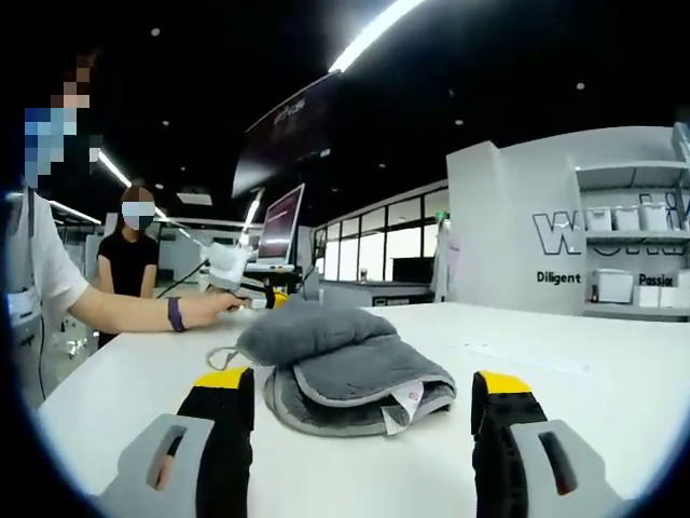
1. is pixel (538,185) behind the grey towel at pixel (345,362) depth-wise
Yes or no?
yes
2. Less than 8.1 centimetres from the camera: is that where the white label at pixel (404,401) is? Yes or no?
no
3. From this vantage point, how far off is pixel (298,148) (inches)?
Roughly 23.5 inches.
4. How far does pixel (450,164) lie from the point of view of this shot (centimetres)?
Depth: 269.1 centimetres.
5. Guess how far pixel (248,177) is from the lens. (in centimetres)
78.1 centimetres.
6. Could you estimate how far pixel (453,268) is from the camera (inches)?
About 102.7 inches from the camera.
